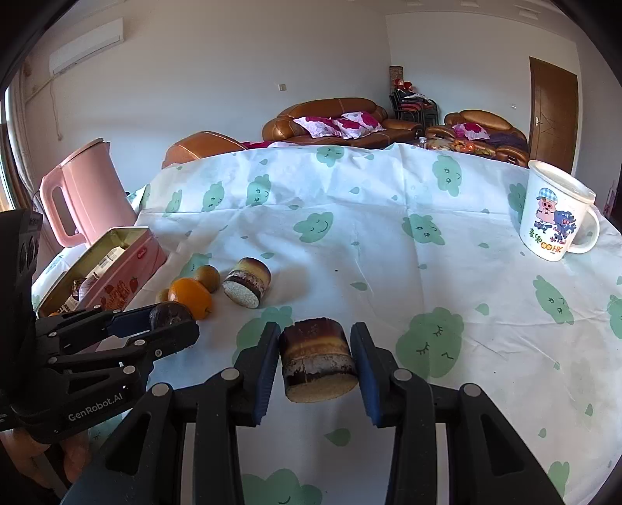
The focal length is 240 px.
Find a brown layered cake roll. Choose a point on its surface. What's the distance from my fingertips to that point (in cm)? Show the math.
Where the fingertips would meet: at (316, 333), depth ≈ 12.9 cm
Brown layered cake roll: at (316, 359), depth ≈ 9.2 cm
Forward = object depth - fingertip depth = 9.2 - 12.9 = -3.7 cm
Right of the fingertips ≈ 0.0 cm
Down from the fingertips ≈ 0.1 cm
Distance = √(forward² + right² + down²) = √((-3.7)² + 0.0² + 0.1²) = 3.7 cm
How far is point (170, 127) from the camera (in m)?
1.721
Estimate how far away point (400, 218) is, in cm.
26.6
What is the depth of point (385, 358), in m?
0.087
